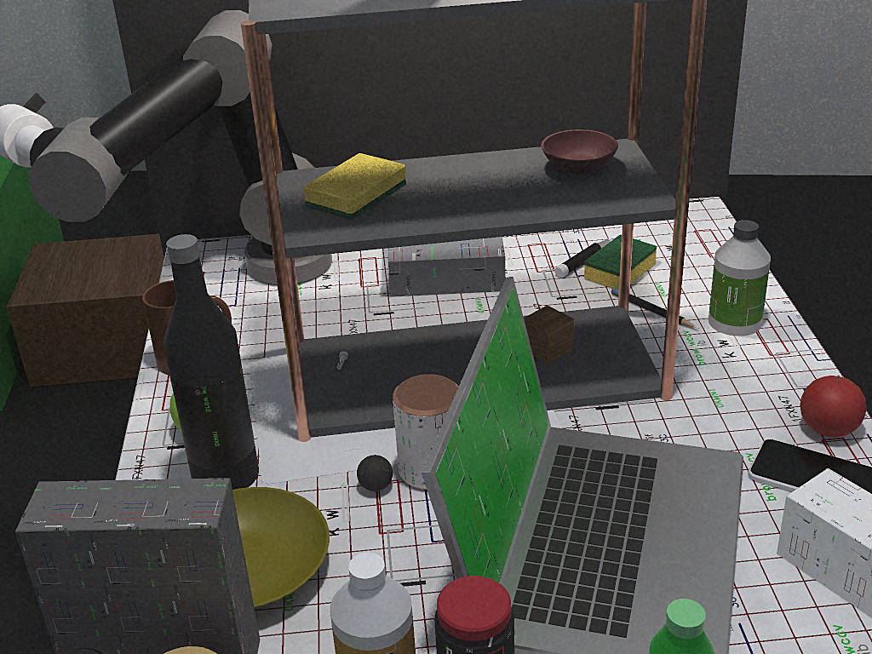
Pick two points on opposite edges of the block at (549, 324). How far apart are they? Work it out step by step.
Physical size ≈ 6.9 cm
Opposite edges: (545, 305), (558, 357)
Size in the image = √((558 - 545)² + (357 - 305)²) = 54 px
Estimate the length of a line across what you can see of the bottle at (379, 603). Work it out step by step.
Physical size ≈ 6.8 cm
Opposite edges: (330, 603), (410, 603)
Size in the image = 410 - 330 = 80 px
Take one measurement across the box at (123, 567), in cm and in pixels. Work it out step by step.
Physical size ≈ 18.1 cm
Opposite edges: (28, 570), (245, 565)
Size in the image = √((245 - 28)² + (570 - 565)²) = 217 px
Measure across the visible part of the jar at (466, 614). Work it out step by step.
Physical size ≈ 6.5 cm
Opposite edges: (435, 614), (513, 614)
Size in the image = 513 - 435 = 78 px
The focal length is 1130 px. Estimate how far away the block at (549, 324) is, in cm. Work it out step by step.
Depth = focal length × physical size / size in the image = 1130 × 6.9 / 54 = 144.4 cm
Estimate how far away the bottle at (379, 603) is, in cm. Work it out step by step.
Depth = focal length × physical size / size in the image = 1130 × 6.8 / 80 = 96.0 cm
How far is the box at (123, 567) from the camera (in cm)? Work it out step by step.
Depth = focal length × physical size / size in the image = 1130 × 18.1 / 217 = 94.3 cm
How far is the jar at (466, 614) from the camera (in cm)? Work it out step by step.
Depth = focal length × physical size / size in the image = 1130 × 6.5 / 78 = 94.2 cm
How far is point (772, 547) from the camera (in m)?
1.15
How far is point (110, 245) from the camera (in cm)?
297.5
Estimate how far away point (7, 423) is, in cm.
275.4
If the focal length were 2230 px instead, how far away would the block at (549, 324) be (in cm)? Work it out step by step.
Depth = focal length × physical size / size in the image = 2230 × 6.9 / 54 = 284.9 cm
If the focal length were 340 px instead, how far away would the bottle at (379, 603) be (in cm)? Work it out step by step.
Depth = focal length × physical size / size in the image = 340 × 6.8 / 80 = 28.9 cm
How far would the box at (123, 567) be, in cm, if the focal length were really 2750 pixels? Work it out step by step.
Depth = focal length × physical size / size in the image = 2750 × 18.1 / 217 = 229.4 cm
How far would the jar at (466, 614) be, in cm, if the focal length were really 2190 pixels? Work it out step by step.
Depth = focal length × physical size / size in the image = 2190 × 6.5 / 78 = 182.5 cm
